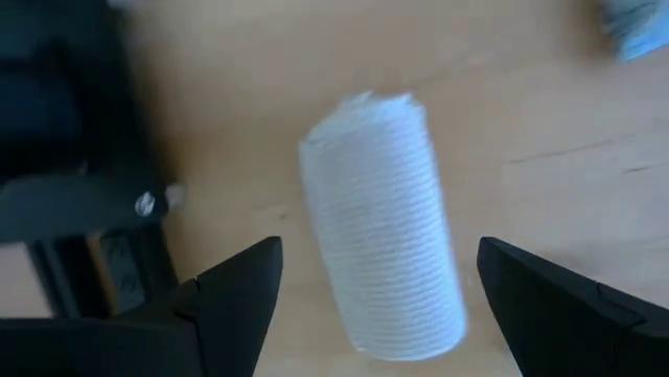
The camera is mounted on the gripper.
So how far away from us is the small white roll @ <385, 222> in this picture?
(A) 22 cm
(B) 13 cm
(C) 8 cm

B

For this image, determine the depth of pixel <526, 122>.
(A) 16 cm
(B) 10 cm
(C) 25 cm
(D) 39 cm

A

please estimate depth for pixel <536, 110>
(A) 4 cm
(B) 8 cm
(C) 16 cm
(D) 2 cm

C

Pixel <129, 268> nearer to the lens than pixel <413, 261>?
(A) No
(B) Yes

A

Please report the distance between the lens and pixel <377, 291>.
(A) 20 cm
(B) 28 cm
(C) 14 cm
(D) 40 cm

C

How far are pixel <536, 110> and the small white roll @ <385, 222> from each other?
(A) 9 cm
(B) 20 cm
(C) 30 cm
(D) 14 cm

A

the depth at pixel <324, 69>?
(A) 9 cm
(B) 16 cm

B

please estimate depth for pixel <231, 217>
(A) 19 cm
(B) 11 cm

A

